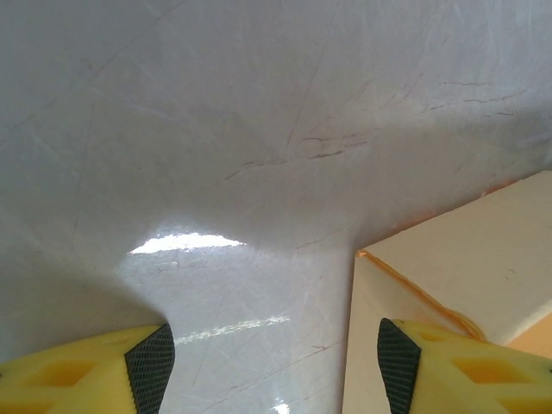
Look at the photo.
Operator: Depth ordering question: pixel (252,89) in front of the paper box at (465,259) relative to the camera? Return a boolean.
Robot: true
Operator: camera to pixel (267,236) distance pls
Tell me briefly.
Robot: Maybe 3.5 inches.
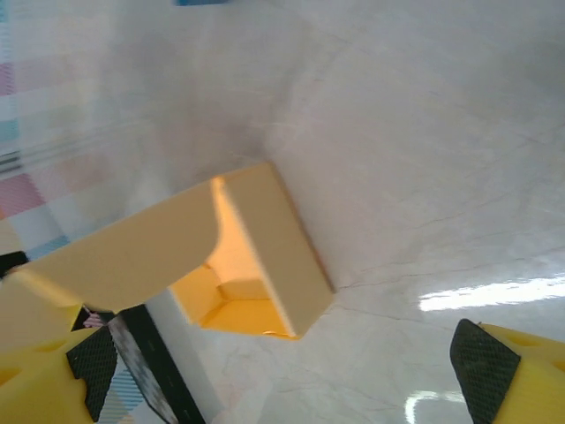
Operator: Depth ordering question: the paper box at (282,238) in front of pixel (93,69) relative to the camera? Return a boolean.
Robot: true
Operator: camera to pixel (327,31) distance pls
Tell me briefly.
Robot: Maybe 6.2 inches.
